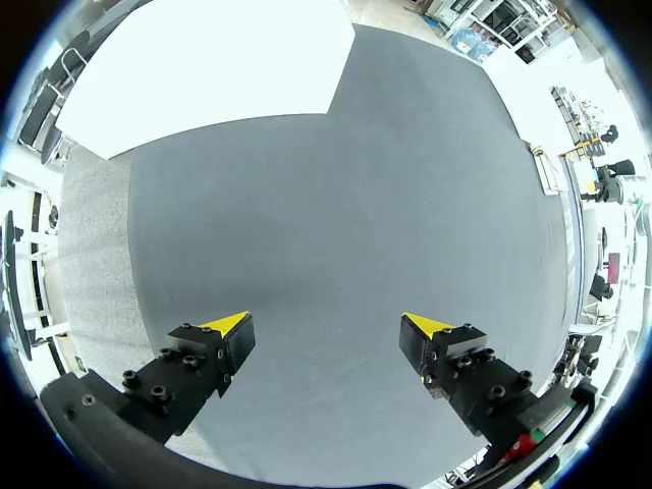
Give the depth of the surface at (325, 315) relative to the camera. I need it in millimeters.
252 mm

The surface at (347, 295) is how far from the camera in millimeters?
258 mm

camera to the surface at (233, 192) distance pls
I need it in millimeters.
243 mm

